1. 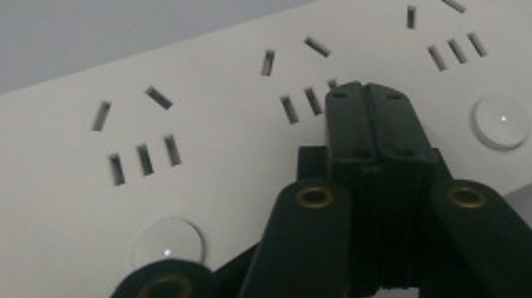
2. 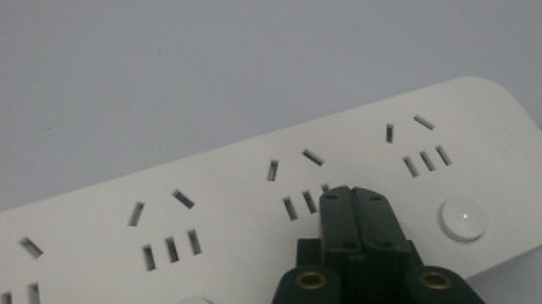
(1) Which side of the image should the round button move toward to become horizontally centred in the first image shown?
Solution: left
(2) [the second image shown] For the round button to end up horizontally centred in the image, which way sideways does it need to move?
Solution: left
